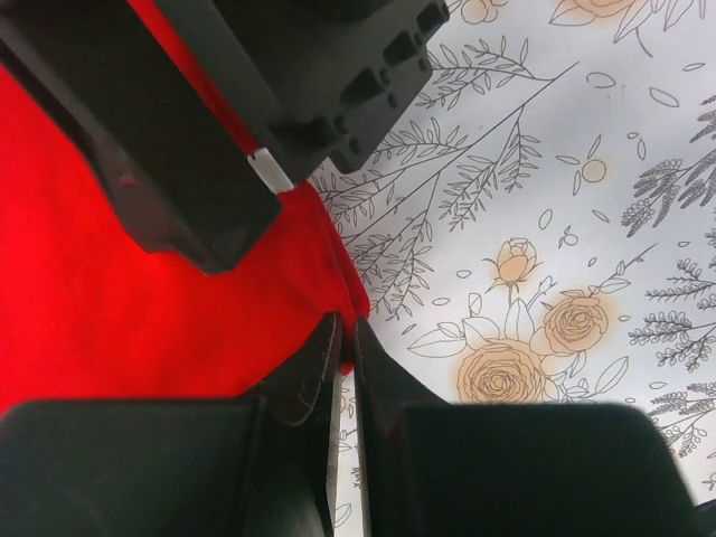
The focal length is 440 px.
proximity winner the spot at <269, 91> vs the spot at <483, 152> - the spot at <269, 91>
real distance the spot at <420, 147> to the red t-shirt at <135, 314> - 5in
viewer distance to the red t-shirt at <135, 314> - 7in
range to the spot at <137, 332> - 7in
